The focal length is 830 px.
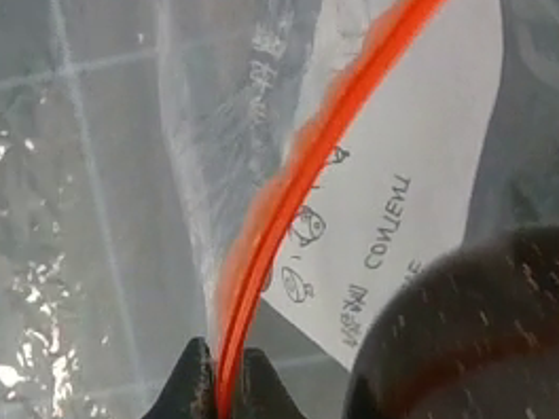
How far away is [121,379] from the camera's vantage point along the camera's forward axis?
0.915 feet

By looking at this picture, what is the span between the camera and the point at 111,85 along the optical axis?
0.268m

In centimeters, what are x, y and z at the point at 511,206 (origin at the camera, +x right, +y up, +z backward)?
(7.0, 0.1, -25.7)

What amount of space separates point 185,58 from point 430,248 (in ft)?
0.317

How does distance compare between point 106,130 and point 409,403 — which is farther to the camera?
point 106,130

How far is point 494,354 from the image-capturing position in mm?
105

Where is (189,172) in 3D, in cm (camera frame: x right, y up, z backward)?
(-2.9, 1.2, -26.6)

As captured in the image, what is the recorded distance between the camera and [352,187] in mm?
258

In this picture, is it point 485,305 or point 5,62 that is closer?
point 485,305

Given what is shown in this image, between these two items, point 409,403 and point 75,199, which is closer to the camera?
point 409,403

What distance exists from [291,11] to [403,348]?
168 mm

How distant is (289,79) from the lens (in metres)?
0.262

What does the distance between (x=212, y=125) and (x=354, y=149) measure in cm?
4.5

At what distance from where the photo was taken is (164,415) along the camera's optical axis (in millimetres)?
106

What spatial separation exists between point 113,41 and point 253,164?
0.059 metres

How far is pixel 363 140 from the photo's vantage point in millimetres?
258

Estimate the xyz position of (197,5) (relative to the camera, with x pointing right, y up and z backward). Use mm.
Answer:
(-26, 63, -262)

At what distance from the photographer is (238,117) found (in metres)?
0.263

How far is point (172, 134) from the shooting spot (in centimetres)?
26.7

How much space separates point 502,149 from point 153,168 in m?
0.110
